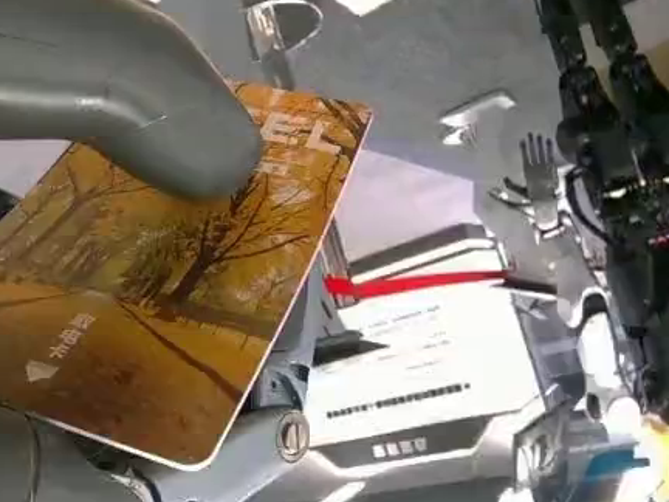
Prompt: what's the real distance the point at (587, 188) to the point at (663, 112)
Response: approx. 1 ft

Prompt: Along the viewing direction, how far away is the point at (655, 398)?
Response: approx. 6 ft

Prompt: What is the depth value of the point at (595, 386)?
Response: approx. 6 ft

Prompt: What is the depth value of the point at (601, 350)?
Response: approx. 6 ft

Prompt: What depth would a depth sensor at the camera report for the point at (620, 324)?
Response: approx. 6 ft

